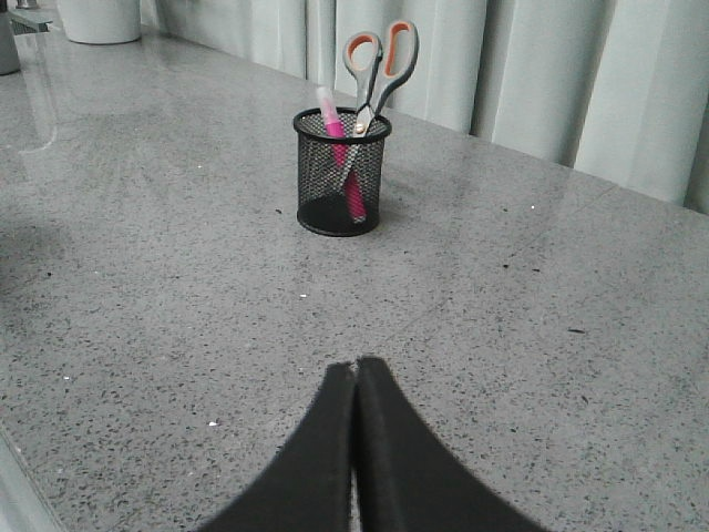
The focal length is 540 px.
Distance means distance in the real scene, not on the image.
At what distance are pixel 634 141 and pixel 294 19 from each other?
0.587m

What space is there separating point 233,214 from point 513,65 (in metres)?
0.405

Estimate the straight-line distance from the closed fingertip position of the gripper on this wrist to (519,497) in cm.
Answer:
21.1

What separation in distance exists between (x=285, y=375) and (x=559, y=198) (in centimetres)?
39.2

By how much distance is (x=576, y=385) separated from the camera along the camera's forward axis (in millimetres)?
357

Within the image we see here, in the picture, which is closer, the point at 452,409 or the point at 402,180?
the point at 452,409

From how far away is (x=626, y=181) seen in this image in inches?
25.21

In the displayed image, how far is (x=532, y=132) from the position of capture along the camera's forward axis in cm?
70.6

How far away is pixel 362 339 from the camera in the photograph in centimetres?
38.3

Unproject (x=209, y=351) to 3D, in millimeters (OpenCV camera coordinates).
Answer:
(-100, 65, 365)

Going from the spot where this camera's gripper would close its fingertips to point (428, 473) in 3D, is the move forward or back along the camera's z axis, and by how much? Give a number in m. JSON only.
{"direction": "back", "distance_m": 0.045}

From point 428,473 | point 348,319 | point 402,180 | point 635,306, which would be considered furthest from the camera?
point 402,180

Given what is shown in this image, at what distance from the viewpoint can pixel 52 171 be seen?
58.7 cm

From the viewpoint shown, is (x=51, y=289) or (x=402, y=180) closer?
(x=51, y=289)

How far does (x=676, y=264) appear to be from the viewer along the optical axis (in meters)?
0.497

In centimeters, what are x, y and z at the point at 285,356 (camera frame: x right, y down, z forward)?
(-4.9, 6.8, 36.5)

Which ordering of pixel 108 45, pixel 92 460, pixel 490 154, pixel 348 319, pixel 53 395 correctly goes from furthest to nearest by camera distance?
pixel 108 45, pixel 490 154, pixel 348 319, pixel 53 395, pixel 92 460

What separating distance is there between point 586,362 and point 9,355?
38.3 centimetres

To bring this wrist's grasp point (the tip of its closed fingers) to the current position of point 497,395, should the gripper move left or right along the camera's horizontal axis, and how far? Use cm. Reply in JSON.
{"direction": "right", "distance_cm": 8.8}

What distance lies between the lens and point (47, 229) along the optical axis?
486 millimetres

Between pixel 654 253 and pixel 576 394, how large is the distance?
0.750 feet

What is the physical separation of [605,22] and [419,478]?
69.5cm

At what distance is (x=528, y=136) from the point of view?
710mm

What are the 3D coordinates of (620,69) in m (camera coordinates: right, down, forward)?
(0.291, -0.205, 0.607)

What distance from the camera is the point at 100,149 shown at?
2.124 ft

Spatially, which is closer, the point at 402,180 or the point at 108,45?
the point at 402,180

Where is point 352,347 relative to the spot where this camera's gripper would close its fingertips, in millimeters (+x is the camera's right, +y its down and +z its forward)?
(-5, 33, 259)
